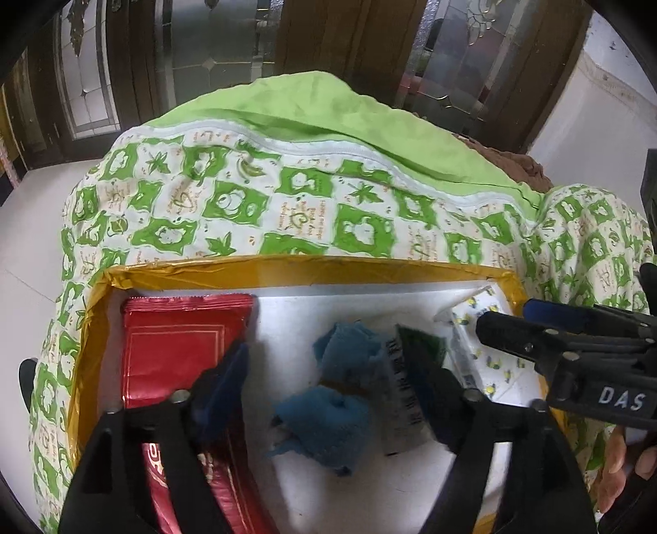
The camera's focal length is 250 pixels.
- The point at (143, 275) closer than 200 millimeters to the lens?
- Yes.
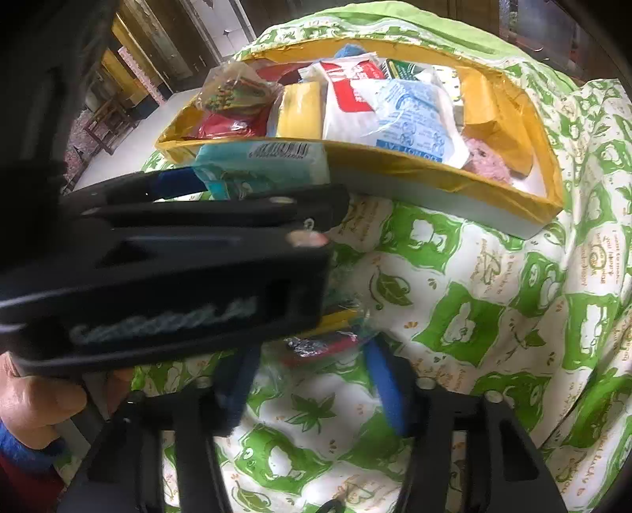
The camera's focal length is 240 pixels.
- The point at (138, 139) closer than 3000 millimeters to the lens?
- Yes.
